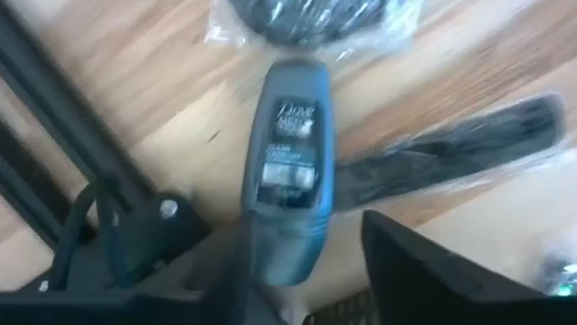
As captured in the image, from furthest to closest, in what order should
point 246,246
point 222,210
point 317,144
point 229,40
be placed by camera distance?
1. point 222,210
2. point 229,40
3. point 317,144
4. point 246,246

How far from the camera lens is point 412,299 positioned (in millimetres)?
74

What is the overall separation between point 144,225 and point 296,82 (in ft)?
0.374

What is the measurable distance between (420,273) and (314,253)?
0.317 feet

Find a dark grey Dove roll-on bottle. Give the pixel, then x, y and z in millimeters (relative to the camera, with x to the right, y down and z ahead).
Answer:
(289, 170), at (0, 4, 153)

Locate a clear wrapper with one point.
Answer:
[315,6]

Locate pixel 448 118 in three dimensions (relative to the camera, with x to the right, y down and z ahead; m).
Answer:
(0.084, -0.023, 0.175)

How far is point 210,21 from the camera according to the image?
6.75 inches

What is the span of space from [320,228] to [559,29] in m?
0.148

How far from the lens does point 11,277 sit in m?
0.234

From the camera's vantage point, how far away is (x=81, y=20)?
17.8cm

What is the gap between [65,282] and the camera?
0.186 metres

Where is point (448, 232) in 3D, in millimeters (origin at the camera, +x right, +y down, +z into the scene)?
(94, 41, 194)

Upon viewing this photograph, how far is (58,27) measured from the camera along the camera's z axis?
18.0 centimetres

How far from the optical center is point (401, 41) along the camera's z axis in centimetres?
16.6

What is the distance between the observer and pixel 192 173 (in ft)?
0.650

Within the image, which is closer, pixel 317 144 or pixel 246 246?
pixel 246 246

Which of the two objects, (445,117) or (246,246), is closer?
(246,246)

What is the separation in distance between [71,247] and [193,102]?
112 millimetres
